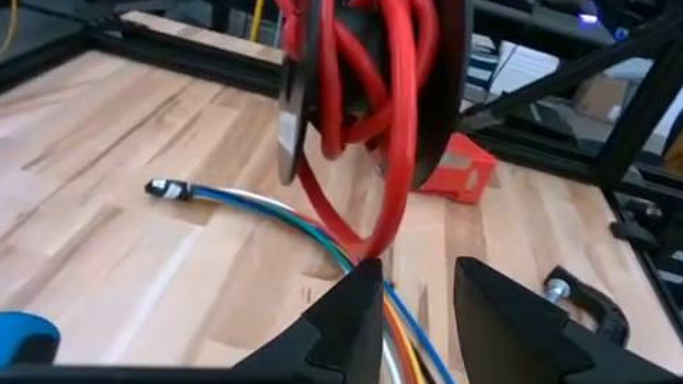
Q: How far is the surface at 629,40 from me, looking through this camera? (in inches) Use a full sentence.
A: The camera is separated from the surface at 629,40 by 21.0 in.
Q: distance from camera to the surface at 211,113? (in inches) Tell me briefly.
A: The surface at 211,113 sits 22.6 in from the camera.
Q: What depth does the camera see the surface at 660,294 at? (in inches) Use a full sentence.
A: Along the camera's viewing axis, the surface at 660,294 is 18.3 in out.
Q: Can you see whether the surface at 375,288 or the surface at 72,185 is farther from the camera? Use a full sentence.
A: Comparing the surface at 72,185 and the surface at 375,288, the more distant object is the surface at 72,185.
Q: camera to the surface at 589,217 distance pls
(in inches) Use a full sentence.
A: The picture puts the surface at 589,217 at a depth of 22.2 in.
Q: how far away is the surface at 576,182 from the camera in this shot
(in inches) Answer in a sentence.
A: The distance between the camera and the surface at 576,182 comes out to 24.9 in.
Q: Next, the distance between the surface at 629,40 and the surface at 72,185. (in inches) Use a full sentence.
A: A straight line from the surface at 629,40 to the surface at 72,185 would be 24.3 in long.
